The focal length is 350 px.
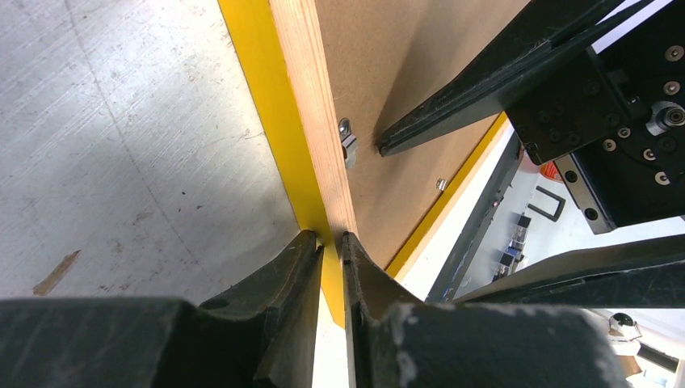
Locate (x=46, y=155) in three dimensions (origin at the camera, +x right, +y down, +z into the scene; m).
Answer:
(-0.062, -0.009, 0.073)

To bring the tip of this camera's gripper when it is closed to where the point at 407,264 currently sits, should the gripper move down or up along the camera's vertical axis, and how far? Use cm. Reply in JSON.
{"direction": "down", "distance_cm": 2.9}

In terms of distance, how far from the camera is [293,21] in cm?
8.8

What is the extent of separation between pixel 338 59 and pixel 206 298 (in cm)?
9.7

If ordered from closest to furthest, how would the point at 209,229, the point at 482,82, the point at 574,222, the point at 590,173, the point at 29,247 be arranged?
the point at 29,247 < the point at 209,229 < the point at 482,82 < the point at 590,173 < the point at 574,222

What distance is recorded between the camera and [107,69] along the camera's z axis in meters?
0.076

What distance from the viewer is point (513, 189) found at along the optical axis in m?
0.626

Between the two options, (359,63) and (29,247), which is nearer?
(29,247)

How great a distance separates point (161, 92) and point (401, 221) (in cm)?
16.7

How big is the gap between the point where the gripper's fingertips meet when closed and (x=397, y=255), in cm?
10.0

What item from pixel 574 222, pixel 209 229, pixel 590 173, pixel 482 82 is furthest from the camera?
pixel 574 222

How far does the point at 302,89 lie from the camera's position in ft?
0.322

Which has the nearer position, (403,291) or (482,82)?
(403,291)

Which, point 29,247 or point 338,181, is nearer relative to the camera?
point 29,247

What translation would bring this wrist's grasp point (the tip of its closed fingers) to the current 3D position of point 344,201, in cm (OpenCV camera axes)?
(0.7, -1.6, -1.2)

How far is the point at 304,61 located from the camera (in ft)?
0.312

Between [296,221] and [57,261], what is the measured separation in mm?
84

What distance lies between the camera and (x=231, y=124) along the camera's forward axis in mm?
107

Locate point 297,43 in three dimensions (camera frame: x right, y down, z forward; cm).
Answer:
(-1.1, -4.0, 9.1)

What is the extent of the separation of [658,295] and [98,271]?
0.169 meters

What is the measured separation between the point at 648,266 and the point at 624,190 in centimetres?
5.6

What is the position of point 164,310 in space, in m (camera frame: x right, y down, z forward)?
(-0.017, 0.011, 0.033)

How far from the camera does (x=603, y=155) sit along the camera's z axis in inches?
6.23

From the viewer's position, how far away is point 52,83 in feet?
0.229

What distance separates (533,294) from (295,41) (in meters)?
0.120

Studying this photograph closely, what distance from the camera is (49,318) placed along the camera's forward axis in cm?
3.3

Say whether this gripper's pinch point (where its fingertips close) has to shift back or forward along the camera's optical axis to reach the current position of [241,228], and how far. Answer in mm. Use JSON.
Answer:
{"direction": "back", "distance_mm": 24}
